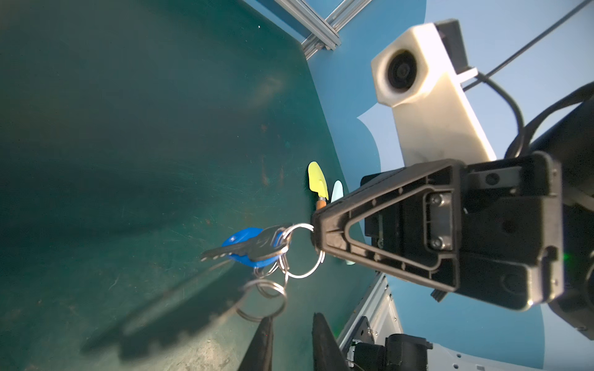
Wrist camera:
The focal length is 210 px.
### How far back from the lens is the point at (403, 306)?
About 65.6 centimeters from the camera.

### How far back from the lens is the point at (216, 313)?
About 25.5 centimeters from the camera.

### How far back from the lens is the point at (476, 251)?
About 11.0 centimeters from the camera.

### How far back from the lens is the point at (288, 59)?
About 53.8 centimeters from the camera.

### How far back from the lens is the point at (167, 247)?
About 23.2 centimeters from the camera.

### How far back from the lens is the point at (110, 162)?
About 21.2 centimeters from the camera.

